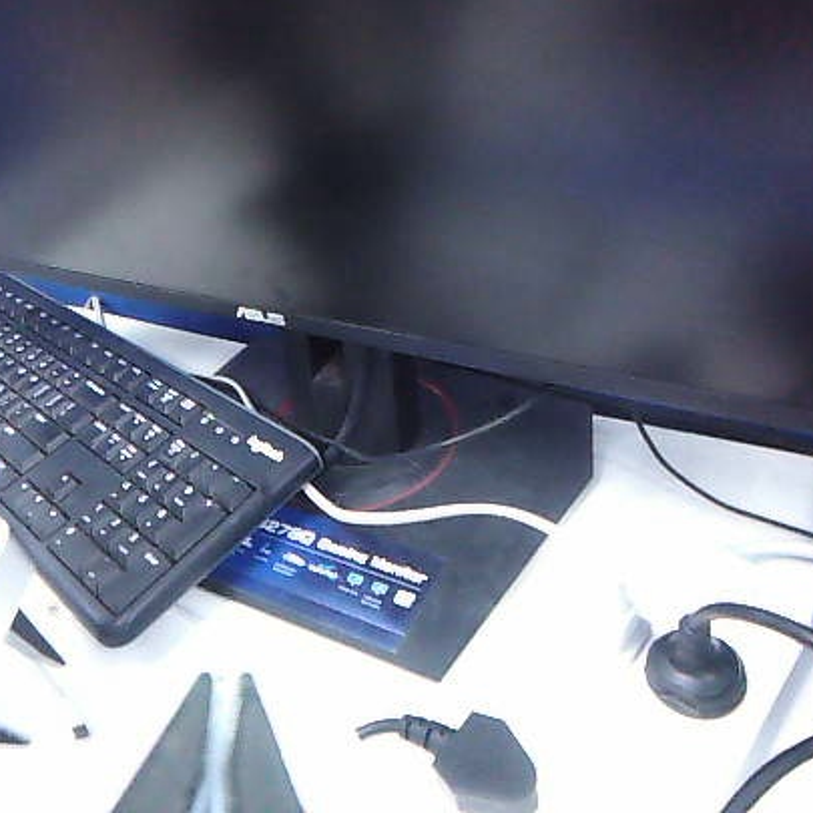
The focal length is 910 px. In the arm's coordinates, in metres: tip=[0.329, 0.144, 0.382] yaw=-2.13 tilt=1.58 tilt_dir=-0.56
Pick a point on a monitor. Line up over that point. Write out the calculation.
Monitor: pixel (458, 91)
Spot straight below the gripper: below the picture
Offset right in the picture ≈ 0.050 m
Offset up in the picture ≈ 0.247 m
Picture right, in the arm's axes = (cos(yaw), sin(yaw)) = (cos(-2.13), sin(-2.13)) = (-0.531, -0.848)
Picture up, in the arm's axes = (-sin(yaw), cos(yaw)) = (0.848, -0.531)
Move = offset right · picture right + offset up · picture up = 0.050 · (-0.531, -0.848) + 0.247 · (0.848, -0.531) = (0.183, -0.174) m
Target = tip + move = (0.329, 0.144) + (0.183, -0.174) = (0.512, -0.030) m
Length of the move = √(0.183² + (-0.174)²) = 0.253 m
Already lined up (within 0.02 m)? 0.253 ≥ 0.02, so no
